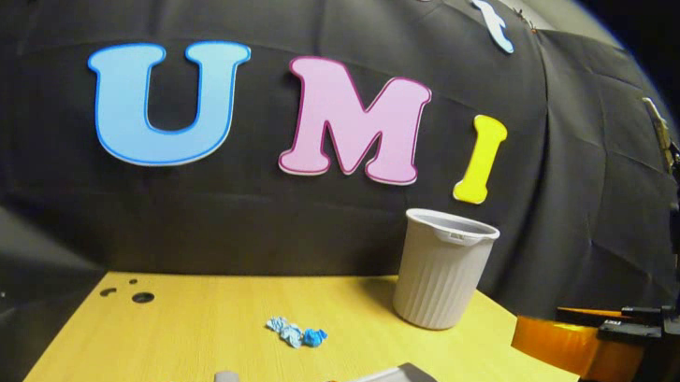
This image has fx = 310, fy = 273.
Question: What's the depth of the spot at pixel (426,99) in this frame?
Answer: 0.708 meters

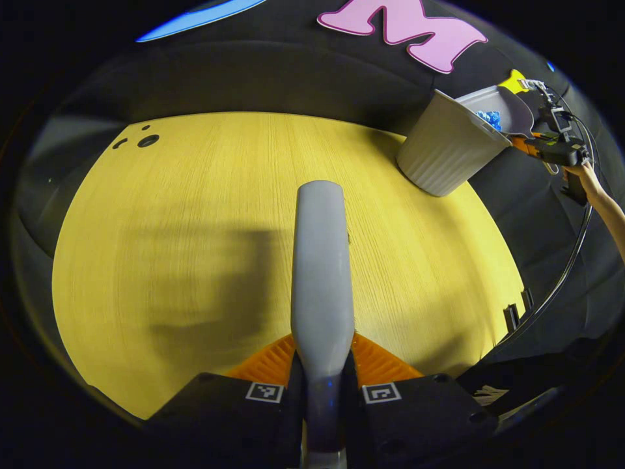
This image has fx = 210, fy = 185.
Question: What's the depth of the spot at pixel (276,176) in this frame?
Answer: 0.330 meters

